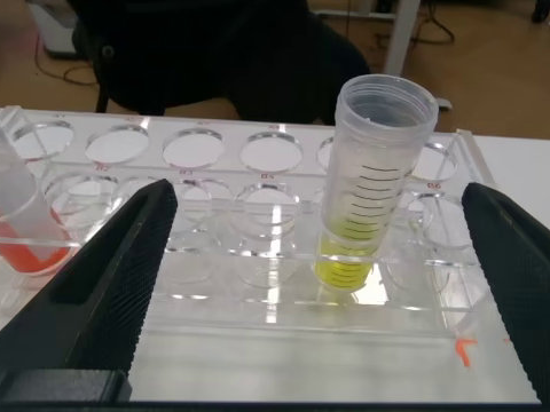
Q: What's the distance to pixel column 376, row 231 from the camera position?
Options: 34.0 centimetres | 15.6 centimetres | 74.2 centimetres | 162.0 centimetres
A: 15.6 centimetres
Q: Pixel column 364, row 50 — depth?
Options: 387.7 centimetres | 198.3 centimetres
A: 198.3 centimetres
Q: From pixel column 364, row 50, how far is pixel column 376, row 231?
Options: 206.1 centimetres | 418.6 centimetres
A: 206.1 centimetres
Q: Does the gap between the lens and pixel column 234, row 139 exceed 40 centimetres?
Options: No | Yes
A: No
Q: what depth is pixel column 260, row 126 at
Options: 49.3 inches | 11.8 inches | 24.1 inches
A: 11.8 inches
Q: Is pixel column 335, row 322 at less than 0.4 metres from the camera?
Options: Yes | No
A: Yes
